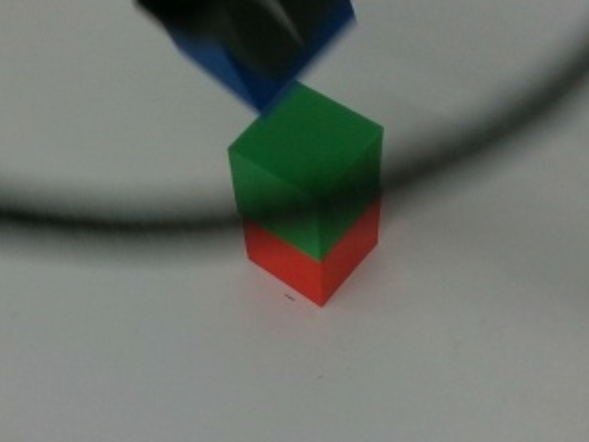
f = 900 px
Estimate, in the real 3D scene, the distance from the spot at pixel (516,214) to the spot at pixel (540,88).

around 88 millimeters

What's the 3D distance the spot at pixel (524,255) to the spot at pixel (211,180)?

around 169 millimeters

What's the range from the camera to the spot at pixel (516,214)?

around 480 millimeters

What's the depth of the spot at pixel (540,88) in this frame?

around 525 millimeters

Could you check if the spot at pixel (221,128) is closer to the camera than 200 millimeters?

nope

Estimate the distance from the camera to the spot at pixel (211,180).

around 493 millimeters

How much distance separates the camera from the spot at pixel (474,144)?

around 505 millimeters

